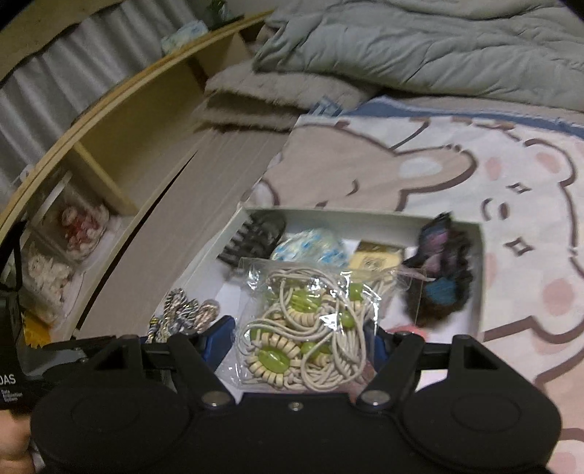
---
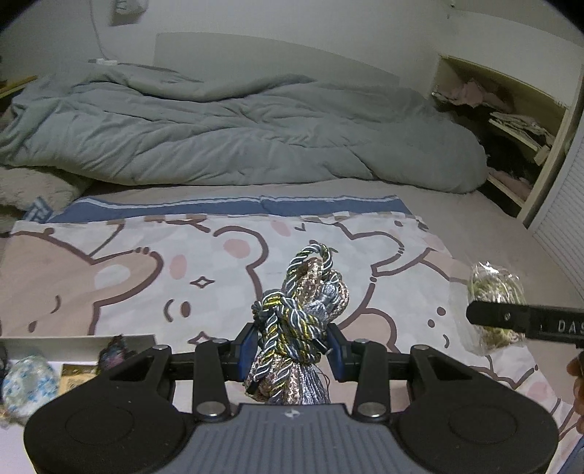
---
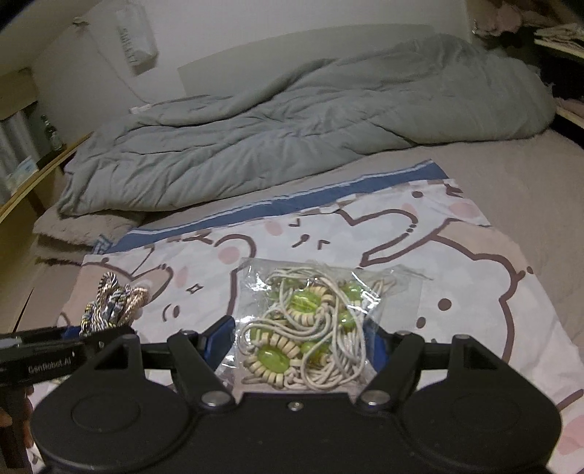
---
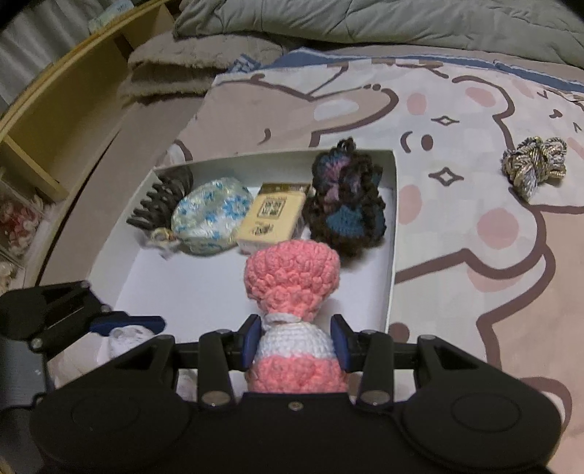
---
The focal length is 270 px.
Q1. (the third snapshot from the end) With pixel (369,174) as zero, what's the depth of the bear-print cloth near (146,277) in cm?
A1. -43.9cm

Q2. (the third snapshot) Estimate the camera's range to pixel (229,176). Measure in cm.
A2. 70.3cm

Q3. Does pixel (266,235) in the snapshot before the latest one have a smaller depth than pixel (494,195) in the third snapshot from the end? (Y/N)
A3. Y

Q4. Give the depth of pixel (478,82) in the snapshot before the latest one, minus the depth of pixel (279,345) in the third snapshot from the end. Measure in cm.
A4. 51.7cm

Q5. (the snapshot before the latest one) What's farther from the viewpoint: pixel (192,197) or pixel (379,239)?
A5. pixel (192,197)

